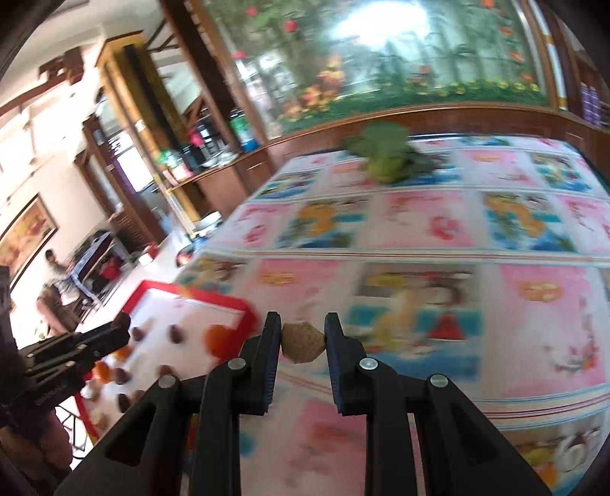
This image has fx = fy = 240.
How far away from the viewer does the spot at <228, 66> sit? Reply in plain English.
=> 105.2cm.
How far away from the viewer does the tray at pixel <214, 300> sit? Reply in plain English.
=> 26.8cm.
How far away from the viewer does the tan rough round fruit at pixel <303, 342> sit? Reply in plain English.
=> 11.3cm.
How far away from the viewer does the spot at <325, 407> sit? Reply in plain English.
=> 15.1cm.
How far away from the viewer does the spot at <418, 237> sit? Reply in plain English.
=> 24.6cm.
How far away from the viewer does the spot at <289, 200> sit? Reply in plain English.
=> 45.5cm.
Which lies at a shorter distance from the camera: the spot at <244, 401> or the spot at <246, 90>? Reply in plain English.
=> That would be the spot at <244, 401>.
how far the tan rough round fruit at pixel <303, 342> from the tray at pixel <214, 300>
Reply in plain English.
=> Approximately 18.8cm.
